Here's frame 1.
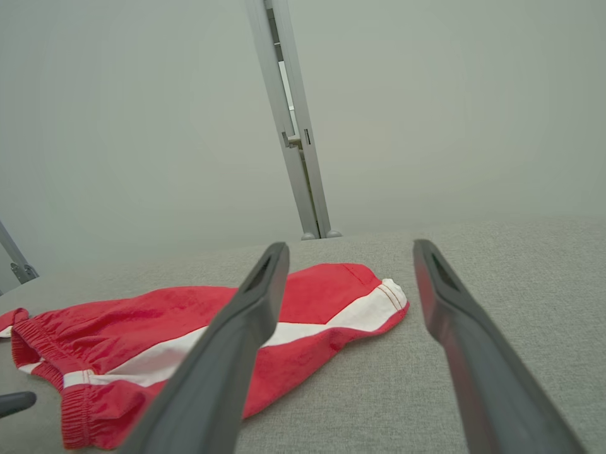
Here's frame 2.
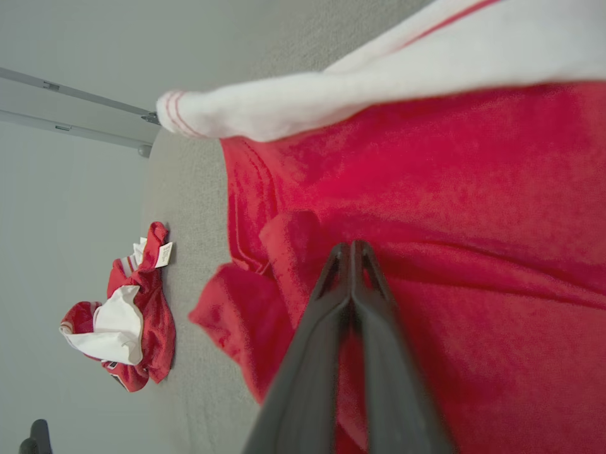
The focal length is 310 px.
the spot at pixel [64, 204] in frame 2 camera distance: 0.97 meters.
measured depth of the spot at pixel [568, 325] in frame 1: 0.24 meters.
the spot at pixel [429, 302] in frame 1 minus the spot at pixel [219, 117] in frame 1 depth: -0.67 meters.
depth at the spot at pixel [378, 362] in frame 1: 0.26 meters.
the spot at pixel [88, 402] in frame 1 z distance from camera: 0.26 meters.
